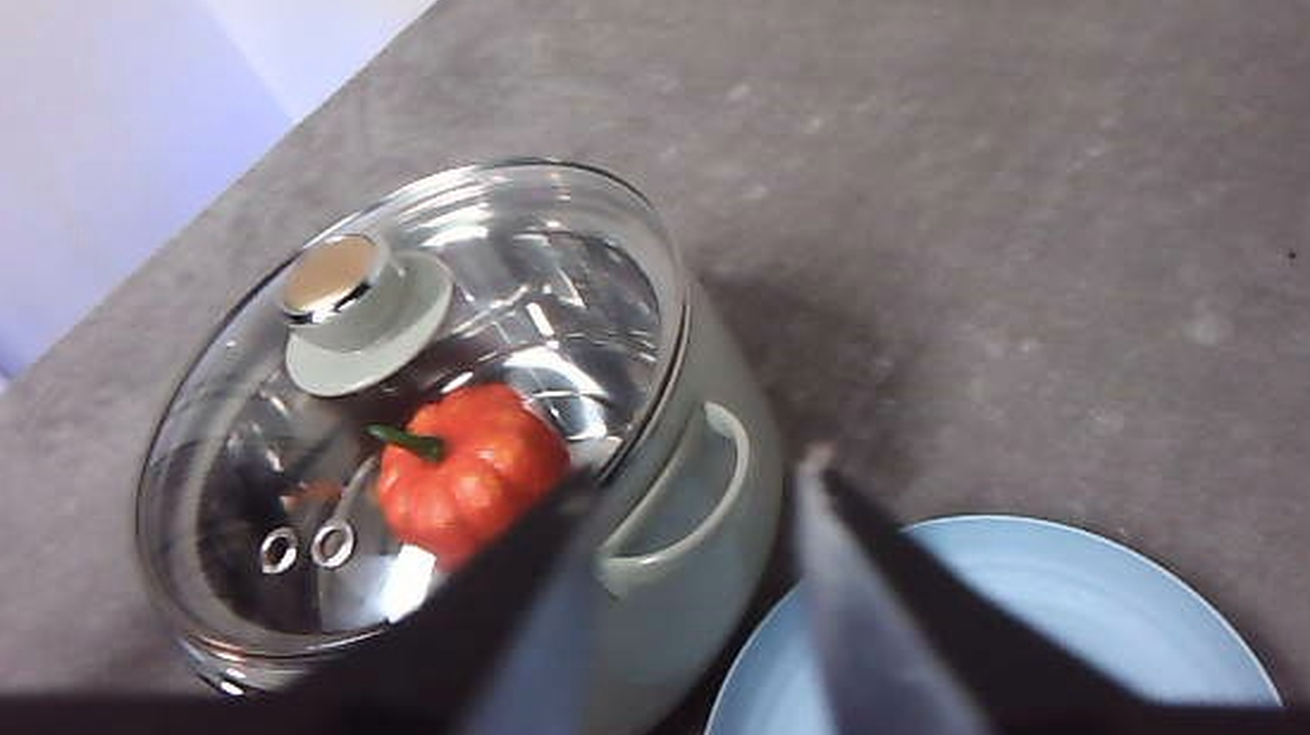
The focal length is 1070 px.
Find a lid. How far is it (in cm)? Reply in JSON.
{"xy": [528, 275], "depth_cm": 51.6}
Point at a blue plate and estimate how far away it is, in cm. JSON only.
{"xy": [1079, 585], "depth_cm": 40.5}
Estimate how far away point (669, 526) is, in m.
0.370
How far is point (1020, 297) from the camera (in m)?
0.527
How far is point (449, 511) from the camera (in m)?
0.422
